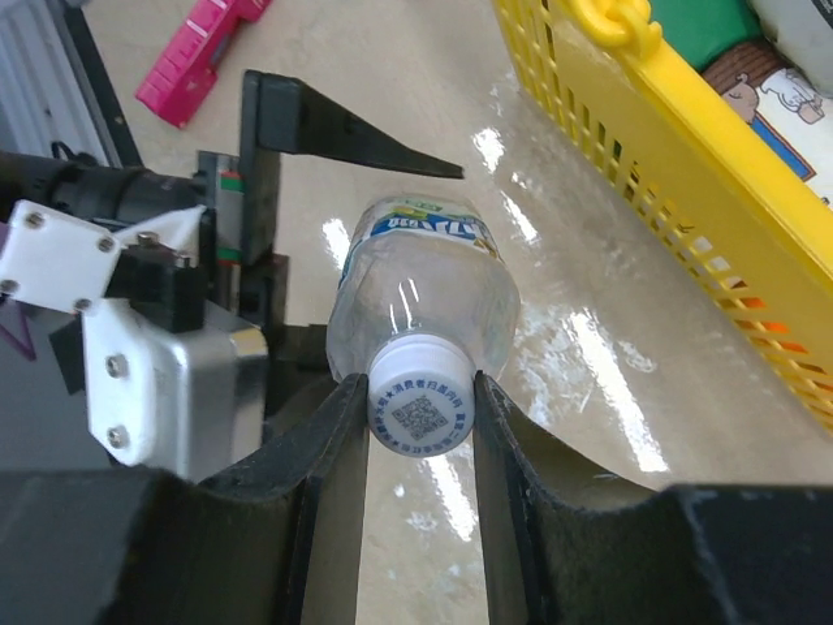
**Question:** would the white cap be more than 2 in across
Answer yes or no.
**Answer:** No.

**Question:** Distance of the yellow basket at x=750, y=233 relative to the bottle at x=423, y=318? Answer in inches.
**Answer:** 6.4

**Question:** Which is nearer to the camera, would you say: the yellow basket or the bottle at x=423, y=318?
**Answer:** bottle

